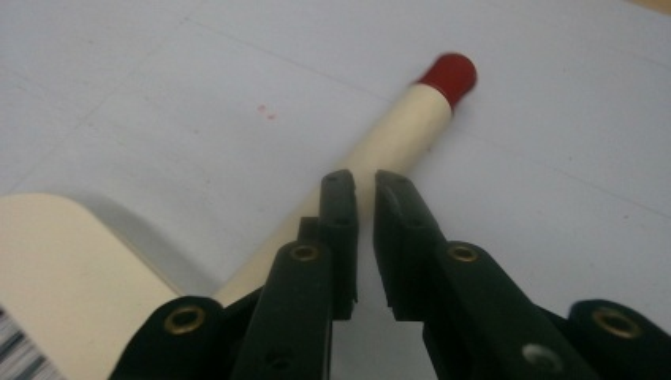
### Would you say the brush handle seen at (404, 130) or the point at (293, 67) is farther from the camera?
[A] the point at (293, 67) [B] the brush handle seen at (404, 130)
[A] the point at (293, 67)

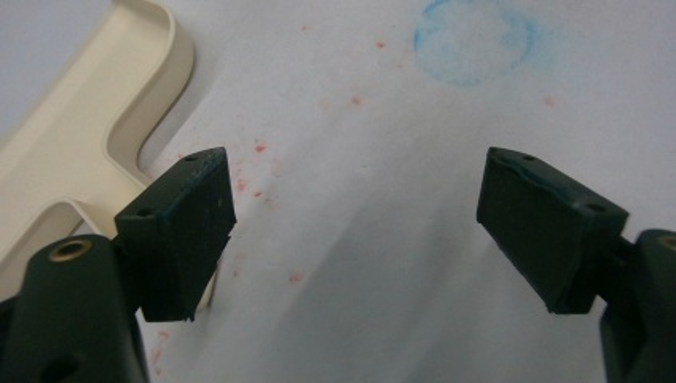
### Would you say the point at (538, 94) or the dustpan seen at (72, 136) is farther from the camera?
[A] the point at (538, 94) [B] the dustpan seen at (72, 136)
[B] the dustpan seen at (72, 136)

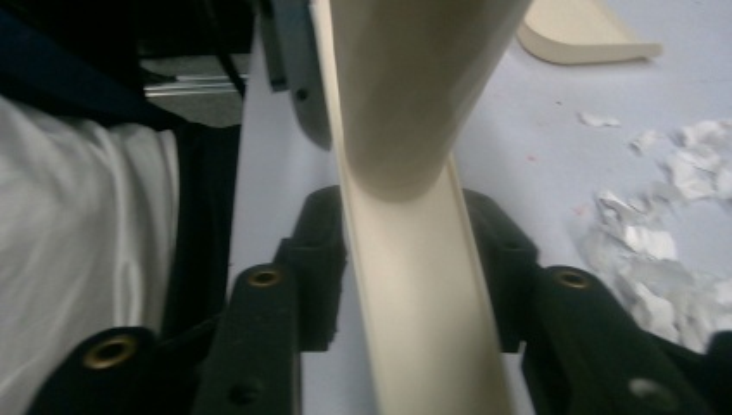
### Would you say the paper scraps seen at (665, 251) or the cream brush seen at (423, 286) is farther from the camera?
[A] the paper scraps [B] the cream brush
[A] the paper scraps

